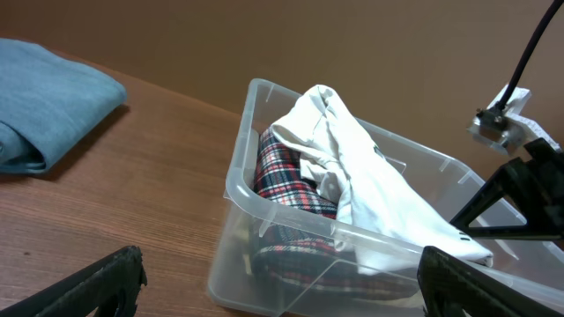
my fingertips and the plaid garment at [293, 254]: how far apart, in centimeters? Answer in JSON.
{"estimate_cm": 11.8}
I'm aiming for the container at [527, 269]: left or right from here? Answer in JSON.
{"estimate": "right"}
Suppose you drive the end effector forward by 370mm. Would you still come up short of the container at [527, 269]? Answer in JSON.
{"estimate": false}
